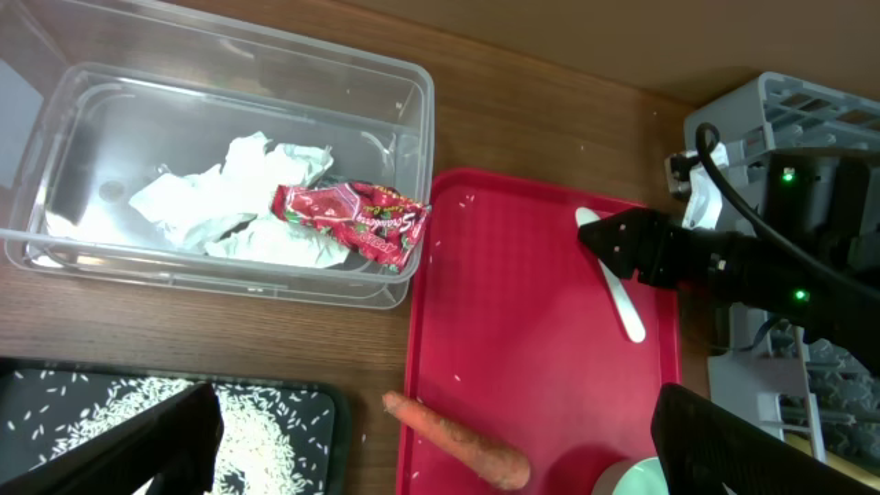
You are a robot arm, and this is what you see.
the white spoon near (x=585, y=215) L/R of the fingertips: Right
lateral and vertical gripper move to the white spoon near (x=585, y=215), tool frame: Right by 162 millimetres, down by 114 millimetres
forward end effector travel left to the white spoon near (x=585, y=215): 395 millimetres
